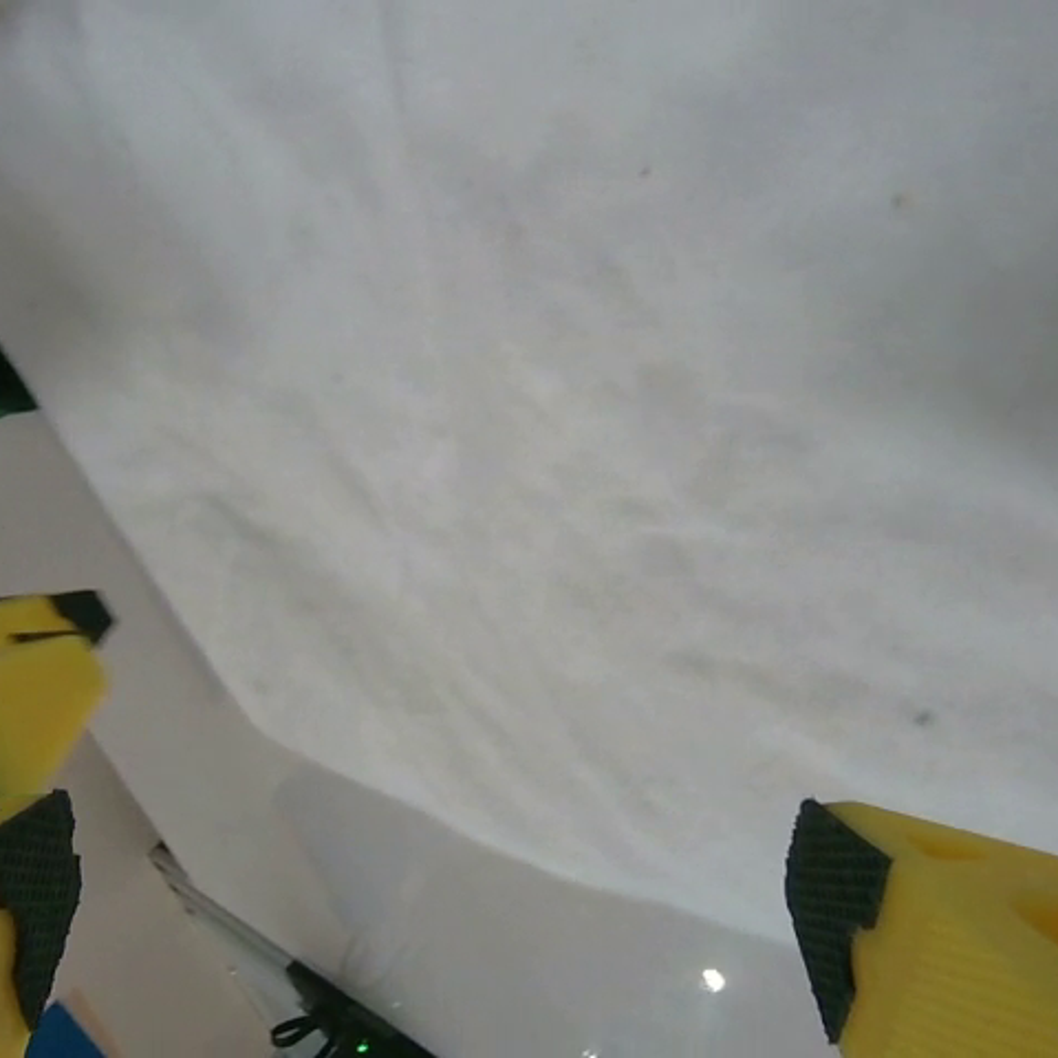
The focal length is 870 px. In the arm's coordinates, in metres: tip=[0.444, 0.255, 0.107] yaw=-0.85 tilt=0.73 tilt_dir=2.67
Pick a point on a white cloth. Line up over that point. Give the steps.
White cloth: at (598, 397)
Where the gripper would land: (774, 454)
Error right in the picture ~ -0.034 m
Error up in the picture ~ -0.002 m
Picture right, in the arm's axes = (cos(yaw), sin(yaw)) = (cos(-0.85), sin(-0.85)) = (0.660, -0.751)
Picture up, in the arm's axes = (-sin(yaw), cos(yaw)) = (0.751, 0.660)
Move = error right * picture right + error up * picture up = -0.034 * (0.660, -0.751) + (-0.002) * (0.751, 0.660) = (-0.024, 0.024) m
New position = tip + move = (0.444, 0.255) + (-0.024, 0.024) = (0.420, 0.279) m
Length of the move = sqrt((-0.024)**2 + 0.024**2) = 0.034 m
Already lined up (within 0.02 m)? 0.034 >= 0.02, so no
